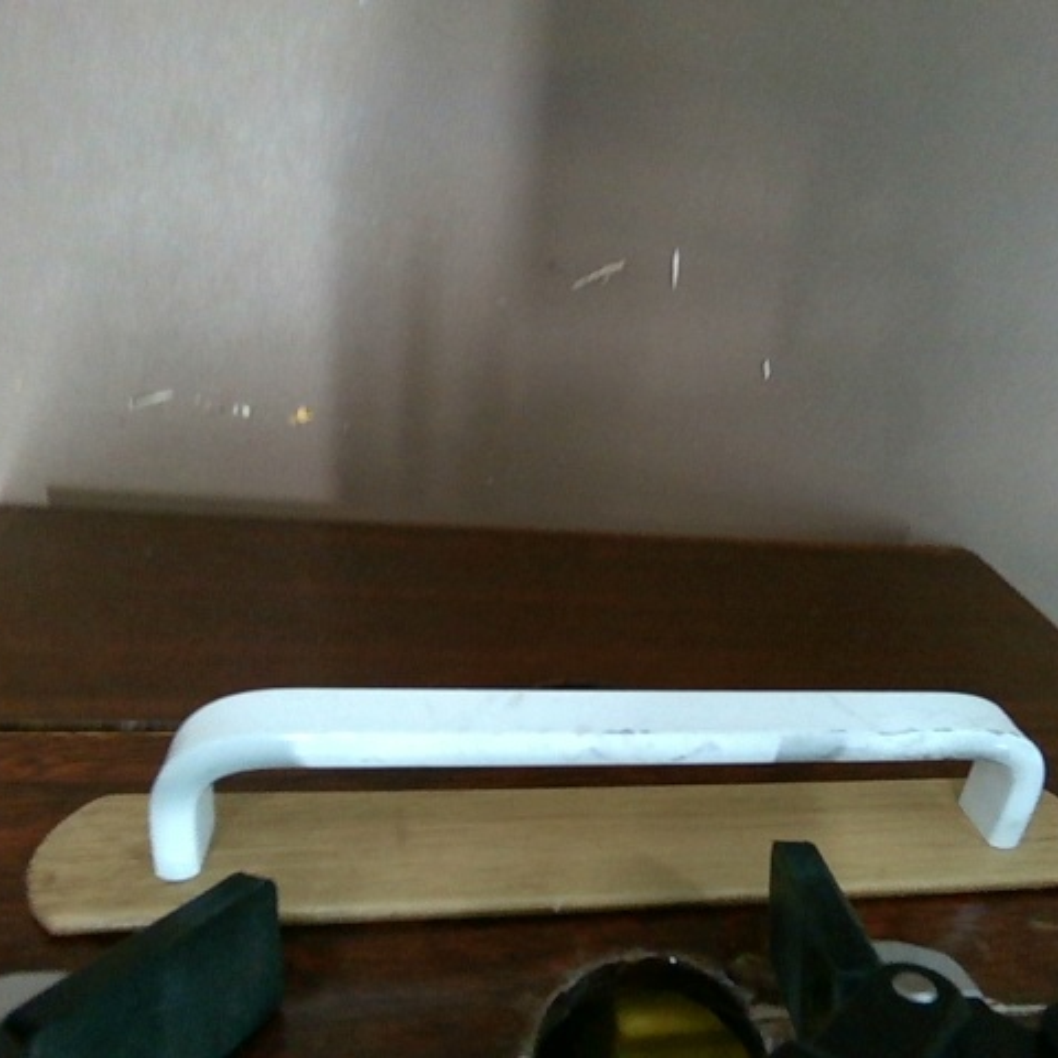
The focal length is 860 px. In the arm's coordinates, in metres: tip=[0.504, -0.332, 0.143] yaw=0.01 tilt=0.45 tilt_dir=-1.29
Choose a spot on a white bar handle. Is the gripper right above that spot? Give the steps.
White bar handle: at (591, 730)
Going straight down, the gripper lands at: (519, 861)
Gap right in the picture ≈ 0.013 m
Gap up in the picture ≈ 0.034 m
Picture right, in the arm's axes = (cos(yaw), sin(yaw)) = (cos(0.01), sin(0.01)) = (1.000, 0.010)
Picture up, in the arm's axes = (-sin(yaw), cos(yaw)) = (-0.010, 1.000)
Move = gap right × picture right + gap up × picture up = 0.013 × (1.000, 0.010) + 0.034 × (-0.010, 1.000) = (0.013, 0.034) m
New position = tip + move = (0.504, -0.332) + (0.013, 0.034) = (0.517, -0.298) m
Length of the move = √(0.013² + 0.034²) = 0.036 m
Lined up (within 0.02 m)? 0.036 ≥ 0.02, so no
